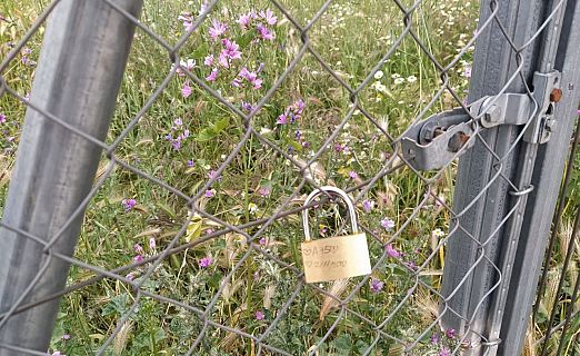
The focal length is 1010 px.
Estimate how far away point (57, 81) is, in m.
0.475
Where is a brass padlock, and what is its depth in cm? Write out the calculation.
Location: (335, 247)
Opposite edges: (328, 187), (338, 278)
Apparent span = sqrt((338 - 328)^2 + (278 - 187)^2) = 92 px
True span: about 5.5 cm
Distance = focal length * true span / apparent span = 1010 * 5.5 / 92 = 60.4 cm
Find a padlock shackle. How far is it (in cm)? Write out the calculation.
Location: (332, 191)
Opposite edges: (302, 211), (353, 205)
Apparent span = sqrt((353 - 302)^2 + (211 - 205)^2) = 51 px
True span: about 3.2 cm
Distance = focal length * true span / apparent span = 1010 * 3.2 / 51 = 63.4 cm
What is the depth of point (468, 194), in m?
0.719
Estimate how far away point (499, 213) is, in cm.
73.1
